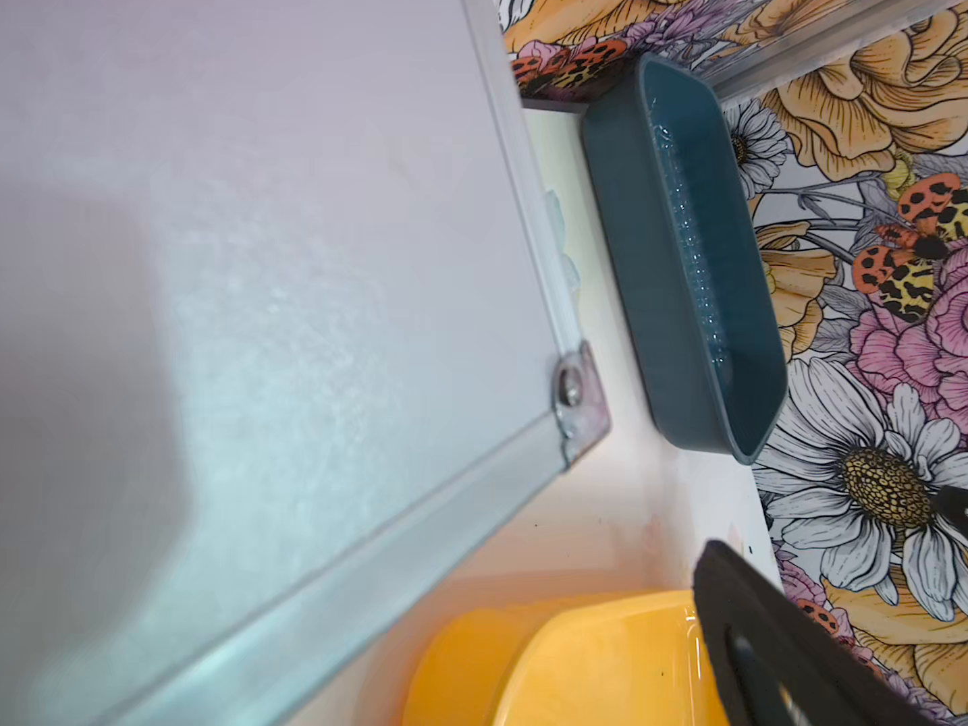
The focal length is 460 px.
1. The blue bin at (x=668, y=295) sideways from the fingers: how far? I need it in m. Roughly is fine. Just the number. Use signs: + is right.
0.16
2. What's the along-axis gap between the gripper tips and the blue bin at (x=668, y=295)? I need it in m. Roughly is fine. Just the number.
0.29
